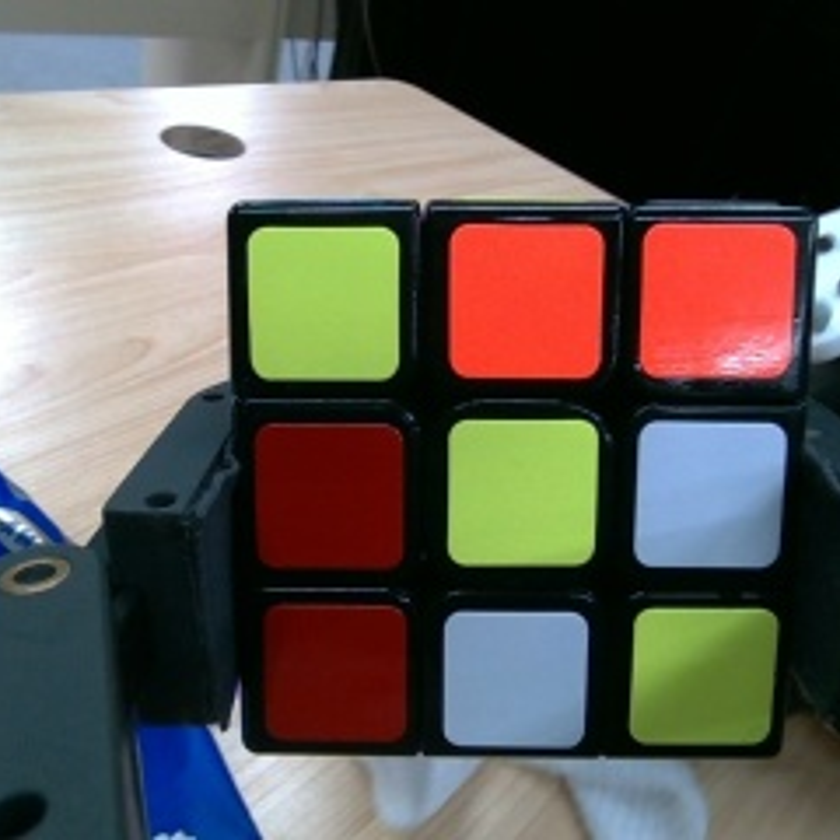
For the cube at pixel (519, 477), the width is 59 mm.
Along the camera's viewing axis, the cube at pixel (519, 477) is 83 mm out.
